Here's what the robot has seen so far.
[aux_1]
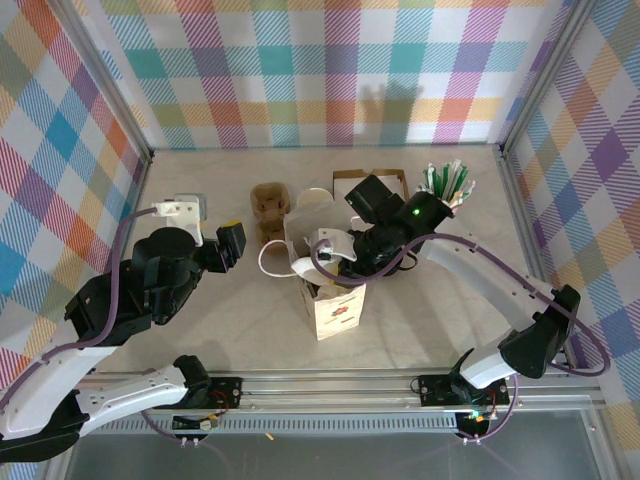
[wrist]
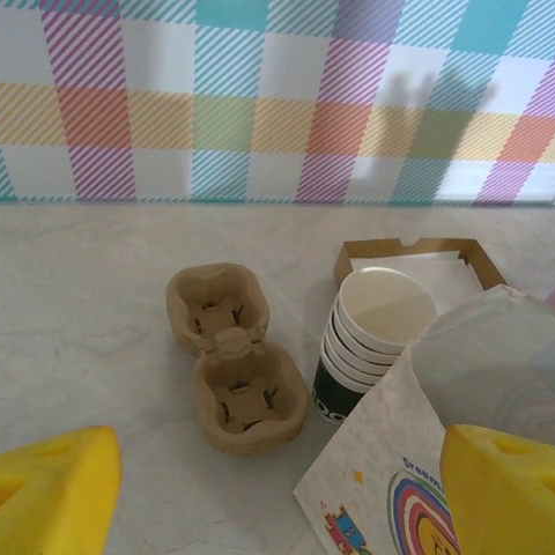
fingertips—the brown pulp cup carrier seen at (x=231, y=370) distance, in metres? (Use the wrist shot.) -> 0.386 metres
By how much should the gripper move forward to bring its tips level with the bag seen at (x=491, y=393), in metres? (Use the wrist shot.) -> 0.201 metres
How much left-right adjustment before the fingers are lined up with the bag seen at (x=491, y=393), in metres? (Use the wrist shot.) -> 0.163 metres right
